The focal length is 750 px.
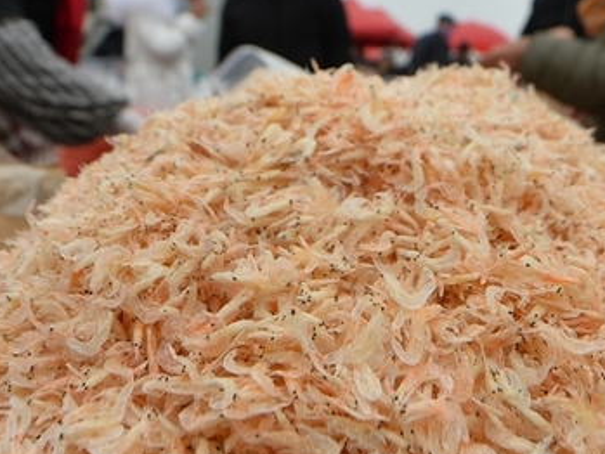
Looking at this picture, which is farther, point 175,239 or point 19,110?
point 19,110

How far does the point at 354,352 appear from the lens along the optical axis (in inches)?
21.3

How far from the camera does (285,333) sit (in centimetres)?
55

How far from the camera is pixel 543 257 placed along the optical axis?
0.64 metres

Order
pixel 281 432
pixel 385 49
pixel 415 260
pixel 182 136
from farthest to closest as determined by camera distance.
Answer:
pixel 385 49
pixel 182 136
pixel 415 260
pixel 281 432

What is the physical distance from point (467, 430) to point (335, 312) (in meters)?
0.13

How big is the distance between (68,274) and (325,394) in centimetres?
25

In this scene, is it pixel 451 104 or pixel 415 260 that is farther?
pixel 451 104

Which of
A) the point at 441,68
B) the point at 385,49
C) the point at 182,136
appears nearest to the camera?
the point at 182,136

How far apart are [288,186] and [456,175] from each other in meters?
0.16

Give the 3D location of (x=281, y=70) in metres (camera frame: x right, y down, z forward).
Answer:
(-0.03, -0.26, 1.21)

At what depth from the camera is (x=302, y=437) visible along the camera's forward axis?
1.68 feet

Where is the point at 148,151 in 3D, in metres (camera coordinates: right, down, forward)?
(-0.16, -0.08, 0.81)

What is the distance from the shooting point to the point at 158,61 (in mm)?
3279

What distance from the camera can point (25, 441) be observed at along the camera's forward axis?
56 centimetres

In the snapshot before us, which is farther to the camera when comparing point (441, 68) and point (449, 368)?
point (441, 68)

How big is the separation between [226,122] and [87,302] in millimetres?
264

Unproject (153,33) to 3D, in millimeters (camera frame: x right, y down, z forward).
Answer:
(-632, -839, 3233)

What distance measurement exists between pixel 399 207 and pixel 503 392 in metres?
0.20

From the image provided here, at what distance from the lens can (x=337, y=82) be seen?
0.83m

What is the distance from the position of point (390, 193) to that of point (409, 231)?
48mm

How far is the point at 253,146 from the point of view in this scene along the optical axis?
74 centimetres

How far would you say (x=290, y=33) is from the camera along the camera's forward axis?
2.82 metres
